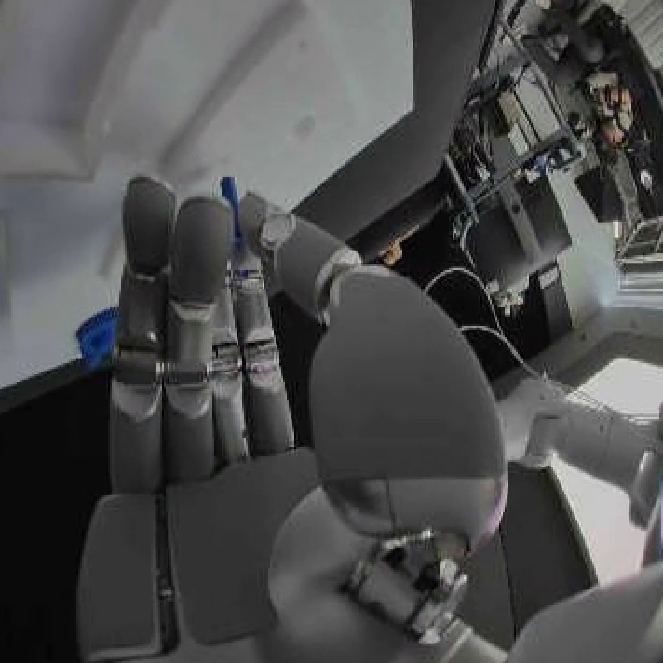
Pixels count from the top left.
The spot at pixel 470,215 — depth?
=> 0.954 m
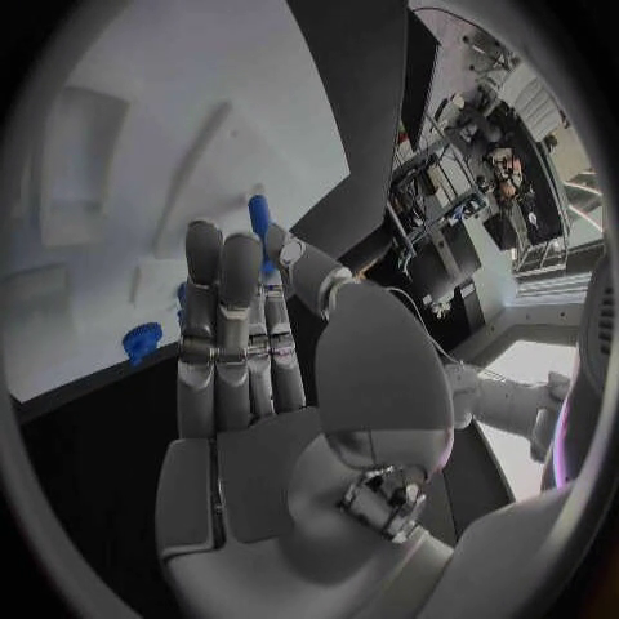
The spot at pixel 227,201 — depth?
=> 0.121 m
